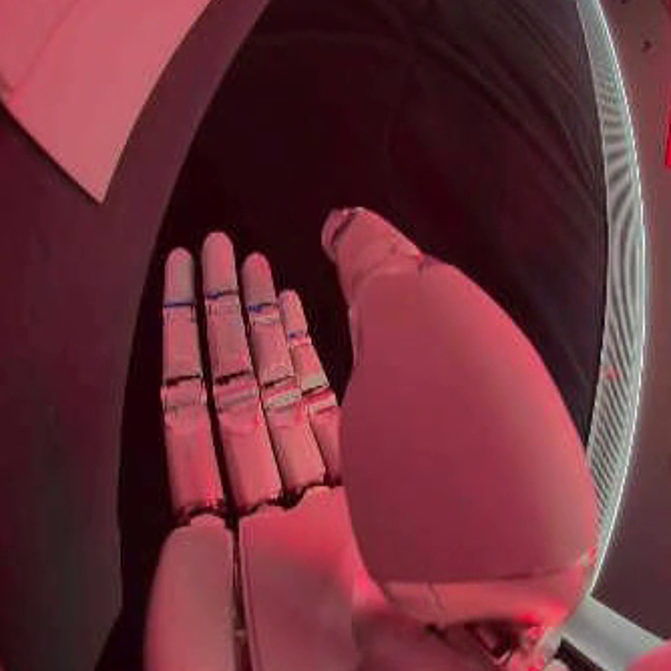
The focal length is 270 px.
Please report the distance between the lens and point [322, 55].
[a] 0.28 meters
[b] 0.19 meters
[a] 0.28 meters

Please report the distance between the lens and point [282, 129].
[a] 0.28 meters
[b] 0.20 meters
[a] 0.28 meters

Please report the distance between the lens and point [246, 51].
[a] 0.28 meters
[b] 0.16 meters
[a] 0.28 meters

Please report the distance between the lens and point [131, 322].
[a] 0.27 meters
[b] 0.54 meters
[a] 0.27 meters

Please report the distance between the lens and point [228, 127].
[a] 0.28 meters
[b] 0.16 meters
[a] 0.28 meters

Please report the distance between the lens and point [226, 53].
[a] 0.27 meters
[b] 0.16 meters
[a] 0.27 meters

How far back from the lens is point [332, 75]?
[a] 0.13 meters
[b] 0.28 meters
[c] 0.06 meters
[b] 0.28 meters

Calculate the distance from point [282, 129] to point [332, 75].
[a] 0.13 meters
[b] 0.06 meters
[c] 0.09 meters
[c] 0.09 meters

